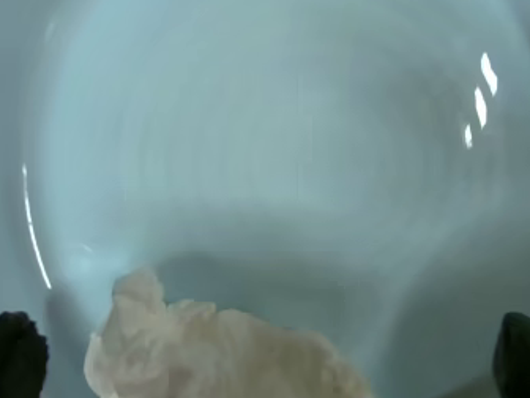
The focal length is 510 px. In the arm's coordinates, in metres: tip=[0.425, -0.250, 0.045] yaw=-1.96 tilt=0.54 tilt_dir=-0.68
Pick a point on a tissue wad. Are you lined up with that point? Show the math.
Tissue wad: at (201, 375)
Where the gripper would land: (238, 290)
Gap right in the image: about -0.011 m
Gap up in the image: about -0.013 m
Image right, in the arm's axes = (cos(yaw), sin(yaw)) = (cos(-1.96), sin(-1.96)) = (-0.379, -0.925)
Image up, in the arm's axes = (-sin(yaw), cos(yaw)) = (0.925, -0.379)
Move = gap right * image right + gap up * image up = -0.011 * (-0.379, -0.925) + (-0.013) * (0.925, -0.379) = (-0.008, 0.015) m
New position = tip + move = (0.425, -0.250) + (-0.008, 0.015) = (0.417, -0.235) m
Distance to move = sqrt((-0.008)^2 + 0.015^2) = 0.017 m
Lined up (within 0.02 m)? 0.017 < 0.02, so yes
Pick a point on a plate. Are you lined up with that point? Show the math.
Plate: at (303, 103)
Where the gripper would land: (238, 290)
Gap right in the image: about 0.017 m
Gap up in the image: about 0.053 m
Image right, in the arm's axes = (cos(yaw), sin(yaw)) = (cos(-1.96), sin(-1.96)) = (-0.379, -0.925)
Image up, in the arm's axes = (-sin(yaw), cos(yaw)) = (0.925, -0.379)
Move = gap right * image right + gap up * image up = 0.017 * (-0.379, -0.925) + 0.053 * (0.925, -0.379) = (0.043, -0.036) m
New position = tip + move = (0.425, -0.250) + (0.043, -0.036) = (0.468, -0.286) m
Distance to move = sqrt(0.043^2 + (-0.036)^2) = 0.056 m
Lined up (within 0.02 m)? 0.056 >= 0.02, so no
